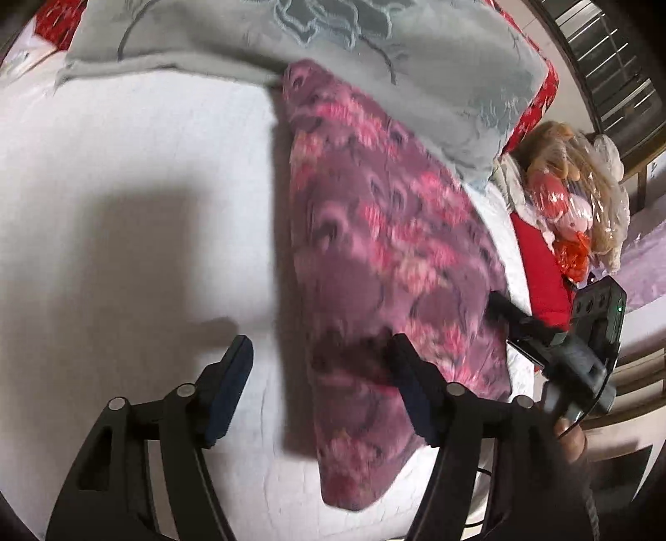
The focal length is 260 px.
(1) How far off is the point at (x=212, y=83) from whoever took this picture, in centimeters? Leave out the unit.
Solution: 18.5
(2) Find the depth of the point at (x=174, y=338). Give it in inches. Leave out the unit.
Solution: 4.4
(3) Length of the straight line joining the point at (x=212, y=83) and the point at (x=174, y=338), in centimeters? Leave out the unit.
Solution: 23.4
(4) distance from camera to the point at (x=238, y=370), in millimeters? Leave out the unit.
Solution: 93
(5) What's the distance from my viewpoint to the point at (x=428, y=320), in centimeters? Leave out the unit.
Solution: 13.6
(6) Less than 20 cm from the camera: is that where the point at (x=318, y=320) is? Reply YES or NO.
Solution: YES
